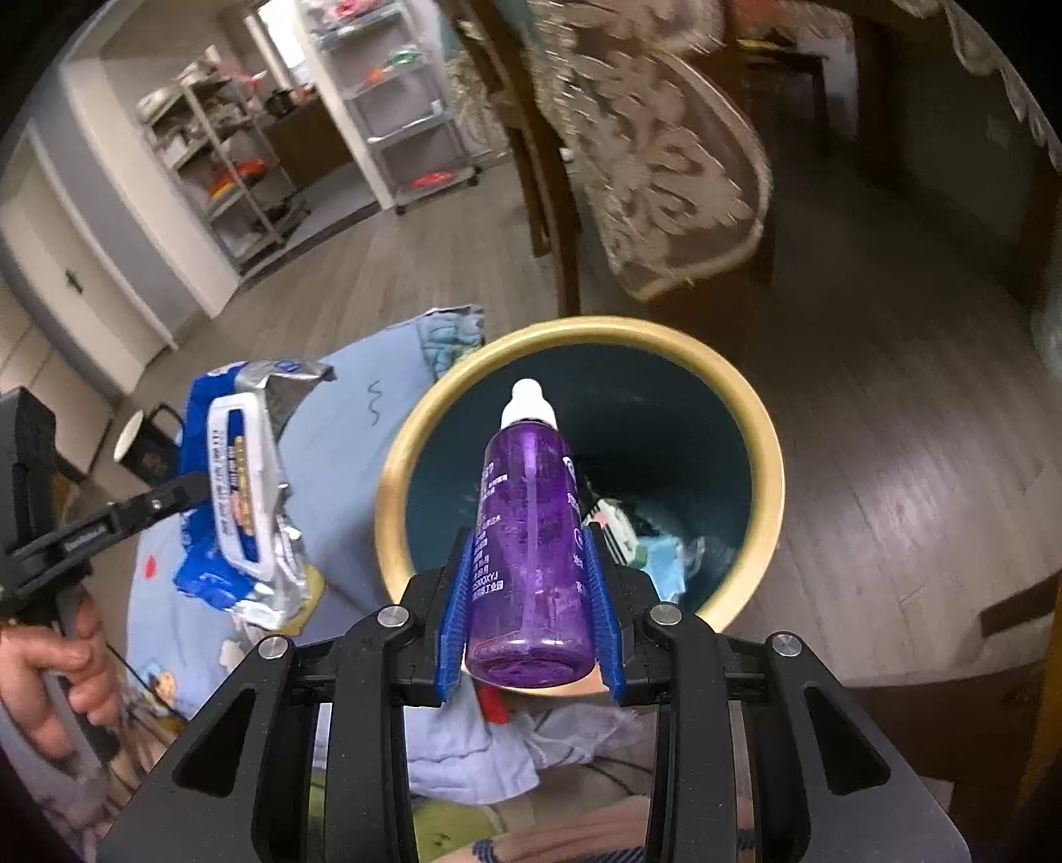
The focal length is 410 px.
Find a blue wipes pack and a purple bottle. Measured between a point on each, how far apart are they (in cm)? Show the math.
Blue wipes pack: at (245, 555), depth ≈ 17.2 cm
Purple bottle: at (529, 615), depth ≈ 8.7 cm
Difference in the image plane ≈ 15.5 cm
Depth difference = 17.2 - 8.7 = 8.5 cm
Total distance = √(difference in the image plane² + depth difference²) = √(15.5² + 8.5²) = 17.7 cm
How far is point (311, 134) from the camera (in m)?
2.317
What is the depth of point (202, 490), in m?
0.183
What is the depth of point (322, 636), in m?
0.255
